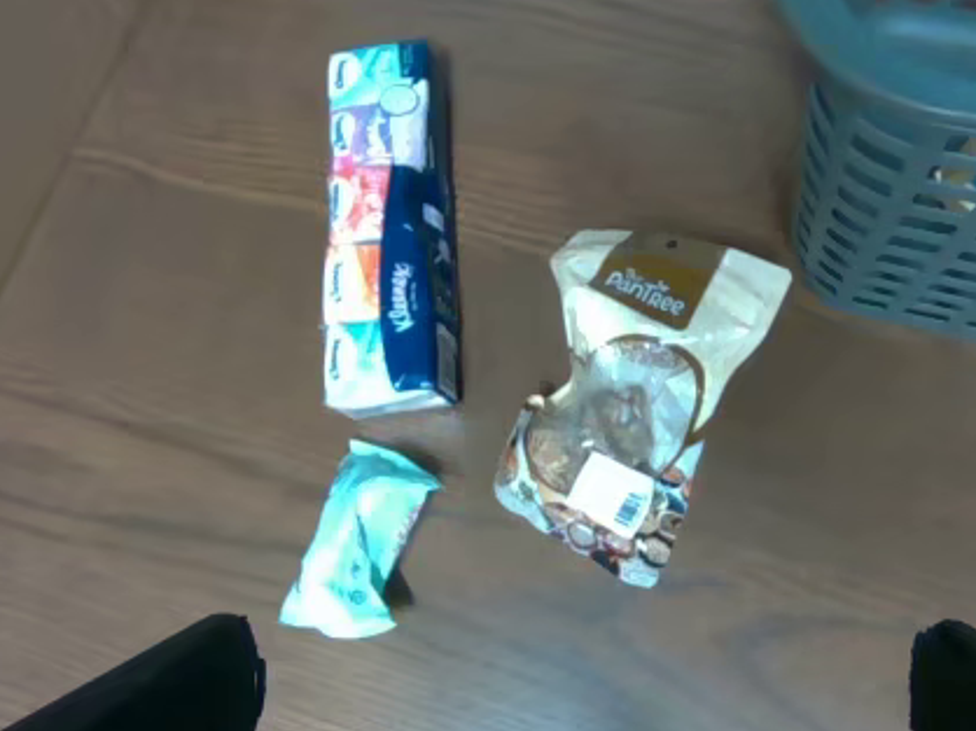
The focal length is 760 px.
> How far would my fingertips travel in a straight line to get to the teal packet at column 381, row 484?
38.3cm
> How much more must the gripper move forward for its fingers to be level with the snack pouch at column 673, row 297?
37.9cm
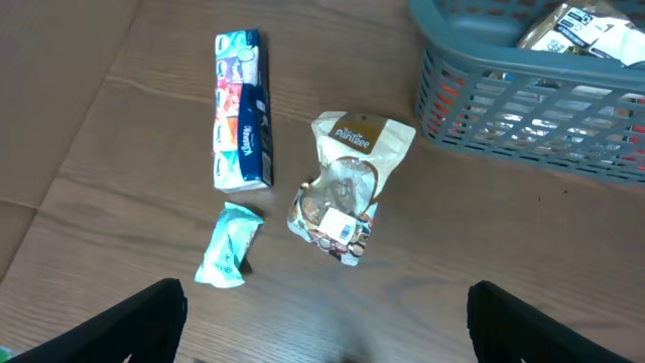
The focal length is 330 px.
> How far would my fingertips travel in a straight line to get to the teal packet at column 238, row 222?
38.5cm
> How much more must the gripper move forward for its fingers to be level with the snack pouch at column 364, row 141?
37.7cm
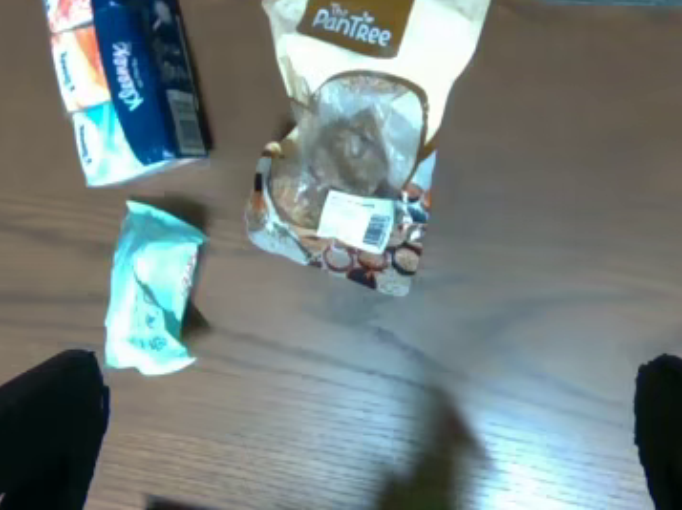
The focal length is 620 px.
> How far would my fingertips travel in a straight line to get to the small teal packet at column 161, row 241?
35.8cm
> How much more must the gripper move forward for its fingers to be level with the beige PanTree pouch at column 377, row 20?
32.0cm
